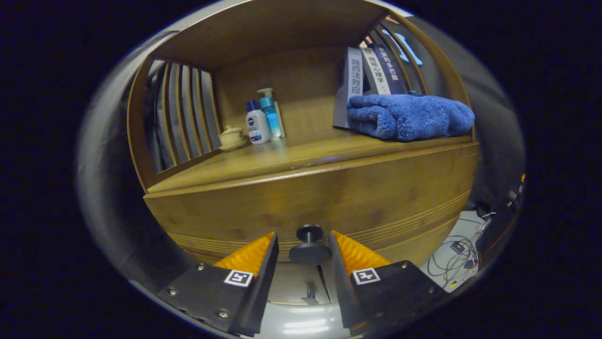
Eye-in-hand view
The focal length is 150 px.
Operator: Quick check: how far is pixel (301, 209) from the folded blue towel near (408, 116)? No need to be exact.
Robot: 15 cm
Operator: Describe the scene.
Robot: A wide-angle view shows a wooden cabinet with an open shelf holding bottles, a small pale object, some books and a blue towel. Two black gripper fingers with orange inner parts and square markers reach in from the bottom. Some cables lie off to the lower right.
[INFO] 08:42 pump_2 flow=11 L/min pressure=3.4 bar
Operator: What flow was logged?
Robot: The logged flow was 11 L/min.
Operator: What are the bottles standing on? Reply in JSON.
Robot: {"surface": "wooden shelf"}
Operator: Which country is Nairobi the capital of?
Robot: Kenya
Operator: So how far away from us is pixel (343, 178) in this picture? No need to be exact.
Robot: 13 cm
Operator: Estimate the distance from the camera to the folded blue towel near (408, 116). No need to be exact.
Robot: 11 cm
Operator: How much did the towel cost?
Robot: The photo can't show what the towel cost.
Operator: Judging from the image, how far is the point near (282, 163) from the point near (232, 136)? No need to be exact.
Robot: 32 cm
